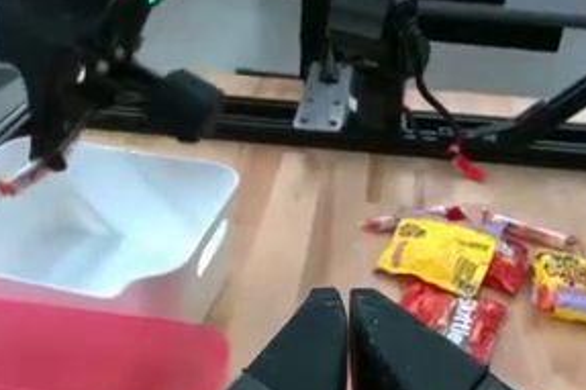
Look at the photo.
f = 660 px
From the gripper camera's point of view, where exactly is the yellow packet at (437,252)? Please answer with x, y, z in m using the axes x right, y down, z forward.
0.118, 0.041, 0.521
